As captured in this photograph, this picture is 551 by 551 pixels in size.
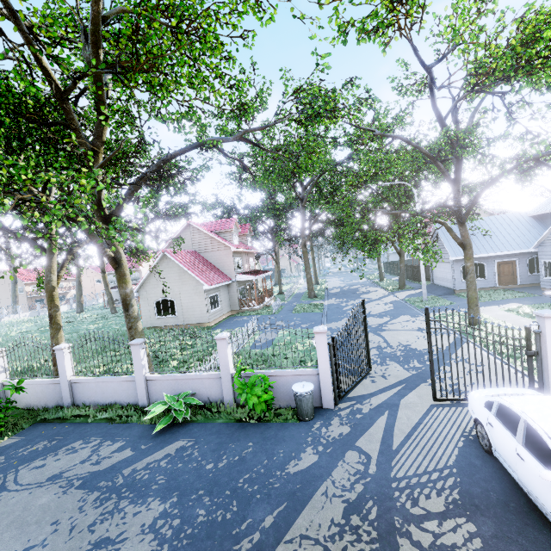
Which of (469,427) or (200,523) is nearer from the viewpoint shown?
(200,523)

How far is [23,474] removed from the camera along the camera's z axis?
7281 millimetres

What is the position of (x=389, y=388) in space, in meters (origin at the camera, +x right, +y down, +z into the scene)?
(3.94, 3.91, 9.52)

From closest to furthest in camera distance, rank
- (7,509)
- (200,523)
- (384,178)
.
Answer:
(200,523)
(7,509)
(384,178)

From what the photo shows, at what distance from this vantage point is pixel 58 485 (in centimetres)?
672

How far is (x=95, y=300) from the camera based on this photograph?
6166cm

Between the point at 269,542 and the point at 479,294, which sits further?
the point at 479,294

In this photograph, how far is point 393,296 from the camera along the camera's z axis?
27.6 metres

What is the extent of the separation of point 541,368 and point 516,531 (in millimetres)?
5015

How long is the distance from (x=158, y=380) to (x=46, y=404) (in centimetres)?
522

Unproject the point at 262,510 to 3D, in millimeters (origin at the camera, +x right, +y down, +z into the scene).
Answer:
(-262, 4607, 5410)

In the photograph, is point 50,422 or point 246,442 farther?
point 50,422

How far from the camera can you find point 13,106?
427 inches

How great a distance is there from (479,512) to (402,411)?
129 inches

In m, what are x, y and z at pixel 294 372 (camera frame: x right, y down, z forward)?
(0.60, 3.14, 8.94)

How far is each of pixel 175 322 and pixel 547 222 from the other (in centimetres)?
3273

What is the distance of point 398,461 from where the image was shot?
245 inches

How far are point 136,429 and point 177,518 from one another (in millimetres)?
4239

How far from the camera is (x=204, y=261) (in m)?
26.1

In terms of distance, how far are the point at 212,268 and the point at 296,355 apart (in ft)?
48.2

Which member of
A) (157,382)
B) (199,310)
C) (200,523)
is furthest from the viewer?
(199,310)

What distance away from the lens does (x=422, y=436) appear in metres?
6.97

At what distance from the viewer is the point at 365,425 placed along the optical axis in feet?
25.1
